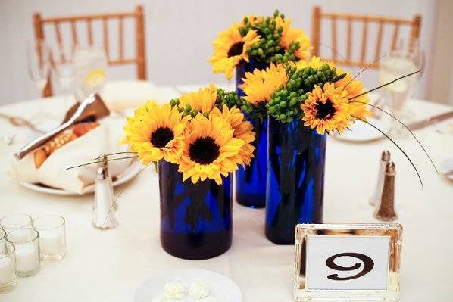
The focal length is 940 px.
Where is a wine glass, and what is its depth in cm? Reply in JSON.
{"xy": [402, 85], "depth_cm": 205.6}
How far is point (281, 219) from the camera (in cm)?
156.9
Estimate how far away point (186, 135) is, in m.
1.454
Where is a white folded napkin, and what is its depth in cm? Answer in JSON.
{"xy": [76, 157], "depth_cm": 173.9}
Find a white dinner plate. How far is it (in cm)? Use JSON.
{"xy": [89, 188], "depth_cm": 171.8}
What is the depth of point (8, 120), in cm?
213.0
